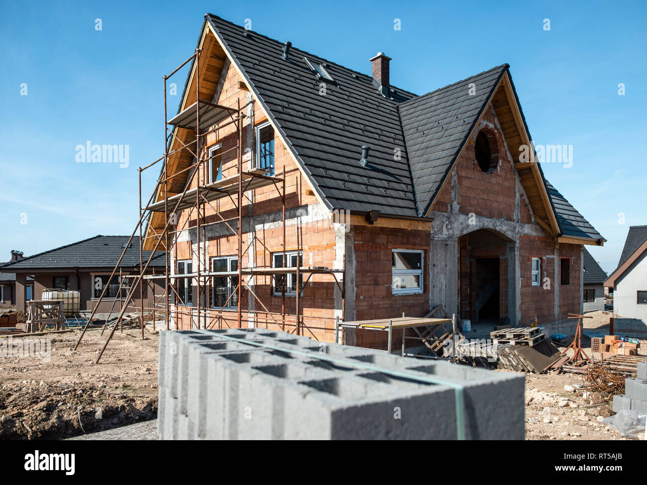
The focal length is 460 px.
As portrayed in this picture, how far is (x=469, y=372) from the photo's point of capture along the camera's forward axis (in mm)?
3563

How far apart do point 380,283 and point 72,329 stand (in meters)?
16.5

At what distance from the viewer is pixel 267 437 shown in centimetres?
301

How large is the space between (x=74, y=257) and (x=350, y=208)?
25362mm

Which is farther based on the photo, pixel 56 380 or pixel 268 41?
pixel 268 41

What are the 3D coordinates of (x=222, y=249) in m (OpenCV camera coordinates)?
(-3.19, 0.23, 14.68)

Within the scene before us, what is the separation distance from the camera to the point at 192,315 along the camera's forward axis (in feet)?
44.3

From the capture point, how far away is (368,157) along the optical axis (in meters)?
12.3

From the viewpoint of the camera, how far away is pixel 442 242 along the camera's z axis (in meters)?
12.1

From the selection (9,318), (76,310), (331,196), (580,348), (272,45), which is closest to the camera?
(331,196)

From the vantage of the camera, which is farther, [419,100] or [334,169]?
[419,100]

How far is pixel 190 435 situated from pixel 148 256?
92.2 feet

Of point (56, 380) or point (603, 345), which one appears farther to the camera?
point (603, 345)

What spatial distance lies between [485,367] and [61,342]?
1490cm

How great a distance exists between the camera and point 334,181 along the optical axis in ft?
34.4

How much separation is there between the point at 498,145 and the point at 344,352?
38.1 feet

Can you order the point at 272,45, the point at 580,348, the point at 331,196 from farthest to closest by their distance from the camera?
the point at 272,45, the point at 580,348, the point at 331,196

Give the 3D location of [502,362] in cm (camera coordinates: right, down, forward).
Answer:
(442, 295, 1138)

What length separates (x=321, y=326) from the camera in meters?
10.7

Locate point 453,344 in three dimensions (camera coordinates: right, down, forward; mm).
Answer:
(2755, 2169, 9798)

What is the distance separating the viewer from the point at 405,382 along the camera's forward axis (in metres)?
3.55

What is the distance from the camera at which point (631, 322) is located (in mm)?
23680

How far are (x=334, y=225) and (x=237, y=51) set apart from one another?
6445mm
